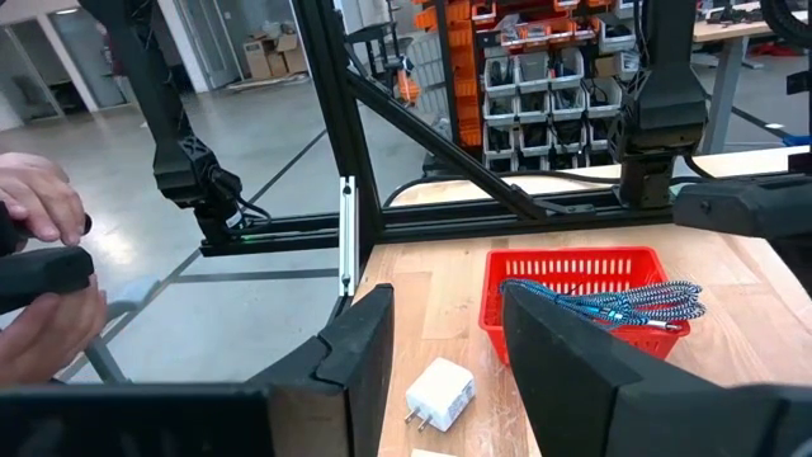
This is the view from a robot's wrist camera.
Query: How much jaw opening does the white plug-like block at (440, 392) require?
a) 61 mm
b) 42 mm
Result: b
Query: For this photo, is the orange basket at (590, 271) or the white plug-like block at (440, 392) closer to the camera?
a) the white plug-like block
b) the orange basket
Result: a
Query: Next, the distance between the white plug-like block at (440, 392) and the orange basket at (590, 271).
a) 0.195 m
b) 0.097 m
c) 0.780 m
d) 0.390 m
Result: a
